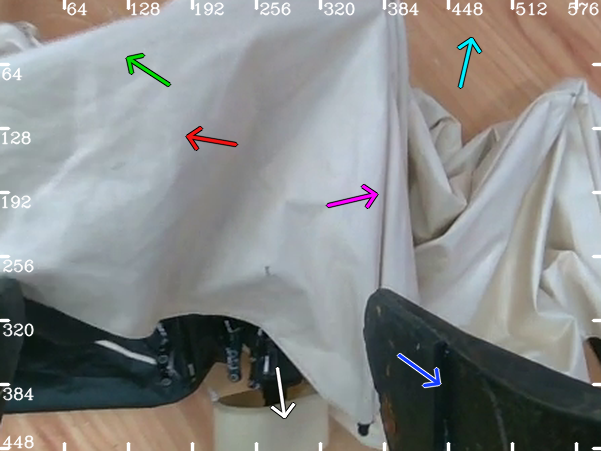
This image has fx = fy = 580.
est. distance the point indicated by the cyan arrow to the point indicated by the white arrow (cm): 19.2
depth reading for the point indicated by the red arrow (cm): 14.6
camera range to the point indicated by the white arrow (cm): 21.2
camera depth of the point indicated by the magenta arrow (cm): 17.2
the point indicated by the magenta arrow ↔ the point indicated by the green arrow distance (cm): 7.9
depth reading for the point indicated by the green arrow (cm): 14.1
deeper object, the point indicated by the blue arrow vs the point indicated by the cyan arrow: point indicated by the cyan arrow
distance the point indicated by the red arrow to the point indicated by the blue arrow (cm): 8.4
